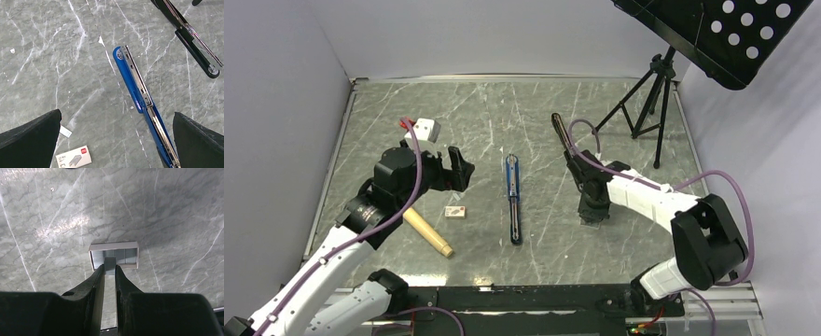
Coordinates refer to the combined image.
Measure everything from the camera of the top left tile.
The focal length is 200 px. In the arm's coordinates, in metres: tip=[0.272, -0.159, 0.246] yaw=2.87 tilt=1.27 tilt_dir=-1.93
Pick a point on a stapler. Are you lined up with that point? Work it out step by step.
Stapler: at (137, 88)
Going straight down, the gripper lands at: (87, 145)
Gap right in the image: about 0.088 m
Gap up in the image: about 0.114 m
Image right, in the arm's axes = (cos(yaw), sin(yaw)) = (cos(2.87), sin(2.87)) = (-0.963, 0.268)
Image up, in the arm's axes = (-sin(yaw), cos(yaw)) = (-0.268, -0.963)
Move = gap right * image right + gap up * image up = 0.088 * (-0.963, 0.268) + 0.114 * (-0.268, -0.963) = (-0.115, -0.086) m
New position = tip + move = (0.272, -0.159) + (-0.115, -0.086) = (0.157, -0.245) m
Distance to move = sqrt((-0.115)^2 + (-0.086)^2) = 0.144 m
Lined up (within 0.02 m)? 0.144 >= 0.02, so no
